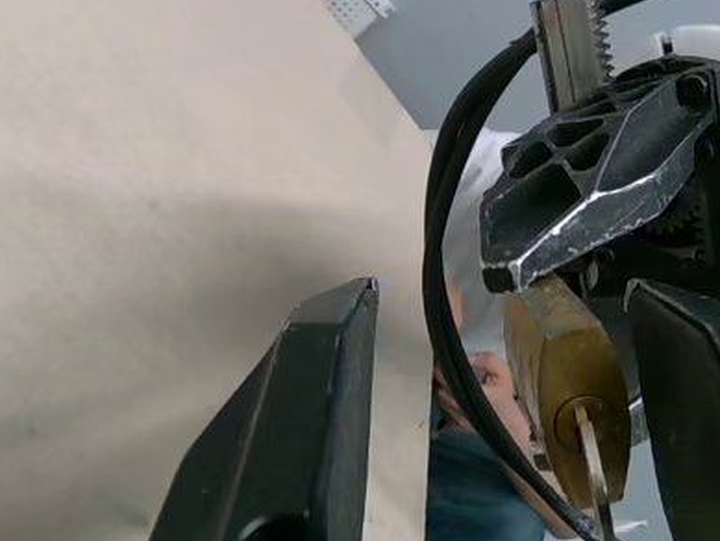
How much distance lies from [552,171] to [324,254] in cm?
24.4

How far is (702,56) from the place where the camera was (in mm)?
156

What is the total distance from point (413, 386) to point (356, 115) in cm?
23.5

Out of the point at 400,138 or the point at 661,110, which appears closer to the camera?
the point at 661,110

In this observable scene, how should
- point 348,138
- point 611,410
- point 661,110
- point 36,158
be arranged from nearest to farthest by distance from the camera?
point 611,410
point 661,110
point 36,158
point 348,138

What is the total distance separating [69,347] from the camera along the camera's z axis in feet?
0.65

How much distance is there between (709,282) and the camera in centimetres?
14.8

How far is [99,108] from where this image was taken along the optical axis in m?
0.27

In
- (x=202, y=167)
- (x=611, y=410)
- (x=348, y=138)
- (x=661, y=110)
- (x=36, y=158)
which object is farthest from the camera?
(x=348, y=138)

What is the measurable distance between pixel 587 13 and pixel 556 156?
0.06m

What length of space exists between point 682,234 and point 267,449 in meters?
0.11

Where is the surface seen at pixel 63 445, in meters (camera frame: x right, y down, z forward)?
(-0.069, 0.041, 0.181)

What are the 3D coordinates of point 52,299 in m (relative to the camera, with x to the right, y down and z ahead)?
(-0.081, 0.008, 0.203)

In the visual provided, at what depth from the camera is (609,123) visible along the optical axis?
0.12 meters

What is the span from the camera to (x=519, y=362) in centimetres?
10.1

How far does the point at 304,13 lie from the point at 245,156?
25.1cm

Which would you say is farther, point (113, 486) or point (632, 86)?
point (113, 486)

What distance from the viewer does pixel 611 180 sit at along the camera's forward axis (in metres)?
0.10

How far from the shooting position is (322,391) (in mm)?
73

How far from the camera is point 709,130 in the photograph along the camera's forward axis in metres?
0.14

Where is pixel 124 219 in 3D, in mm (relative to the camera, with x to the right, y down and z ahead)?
(-75, -17, 246)

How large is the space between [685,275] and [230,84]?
27.5 cm

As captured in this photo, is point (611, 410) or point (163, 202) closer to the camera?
point (611, 410)
